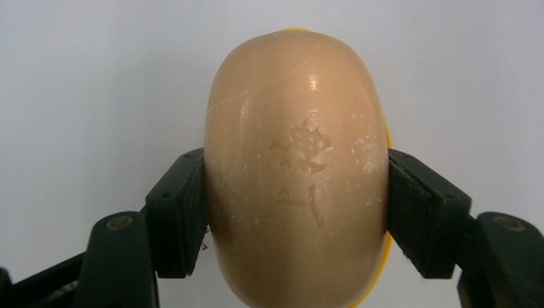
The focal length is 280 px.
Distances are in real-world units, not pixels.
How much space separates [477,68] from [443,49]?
0.026m

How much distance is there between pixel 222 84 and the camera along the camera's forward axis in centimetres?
8.2

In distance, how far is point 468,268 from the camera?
0.065 m

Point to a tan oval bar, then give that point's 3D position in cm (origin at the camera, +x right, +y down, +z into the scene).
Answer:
(295, 159), at (0.6, 0.2, 7.3)

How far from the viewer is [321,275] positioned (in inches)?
3.01

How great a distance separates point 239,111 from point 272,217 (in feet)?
0.099

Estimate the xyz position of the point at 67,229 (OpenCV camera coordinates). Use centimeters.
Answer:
(-12.2, 4.5, 16.6)

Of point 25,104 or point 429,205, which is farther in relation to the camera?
point 25,104

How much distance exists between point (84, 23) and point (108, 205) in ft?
0.374

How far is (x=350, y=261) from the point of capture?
78 mm

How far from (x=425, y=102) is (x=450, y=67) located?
1.16 inches

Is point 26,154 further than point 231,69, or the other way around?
point 26,154

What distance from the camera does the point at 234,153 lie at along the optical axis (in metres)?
0.077

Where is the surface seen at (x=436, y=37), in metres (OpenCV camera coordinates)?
(0.108, -0.076, 0.181)

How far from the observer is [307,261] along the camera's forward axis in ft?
0.247

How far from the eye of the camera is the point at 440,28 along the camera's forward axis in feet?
0.594

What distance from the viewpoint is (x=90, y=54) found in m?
0.171
